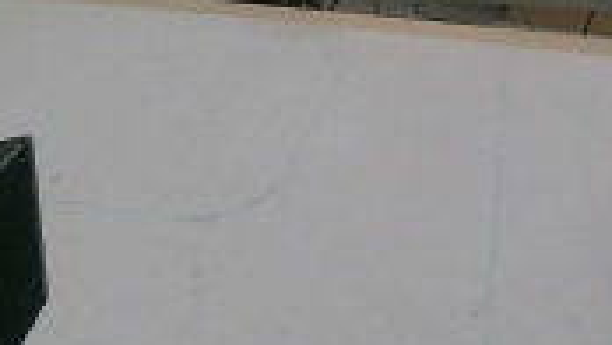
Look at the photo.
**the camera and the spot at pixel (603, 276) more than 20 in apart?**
no

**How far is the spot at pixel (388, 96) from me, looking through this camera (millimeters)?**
334 mm

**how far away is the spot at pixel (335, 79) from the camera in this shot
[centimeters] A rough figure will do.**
35 cm

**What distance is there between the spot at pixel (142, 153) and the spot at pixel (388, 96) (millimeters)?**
112 mm

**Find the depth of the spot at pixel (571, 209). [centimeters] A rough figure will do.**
26 cm

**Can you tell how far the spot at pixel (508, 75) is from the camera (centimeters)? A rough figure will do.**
36 cm

